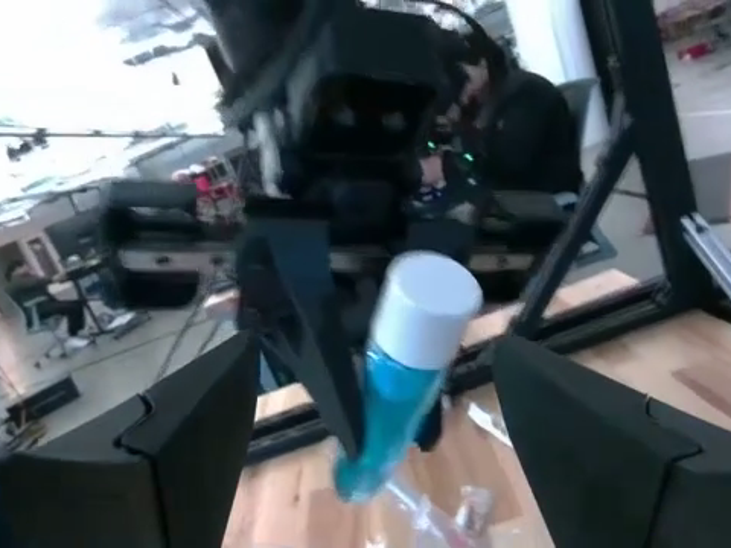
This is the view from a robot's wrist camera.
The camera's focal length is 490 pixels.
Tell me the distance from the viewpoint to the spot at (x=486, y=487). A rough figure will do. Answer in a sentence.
The distance from the camera to the spot at (x=486, y=487) is 0.45 metres.
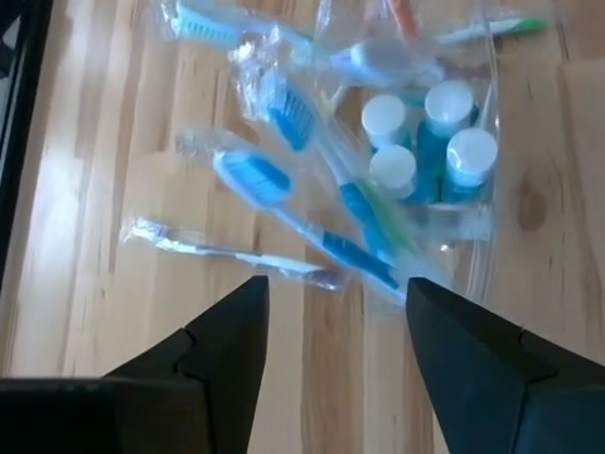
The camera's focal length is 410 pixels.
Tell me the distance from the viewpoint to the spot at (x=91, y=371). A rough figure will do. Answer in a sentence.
The distance from the camera to the spot at (x=91, y=371) is 0.34 metres.
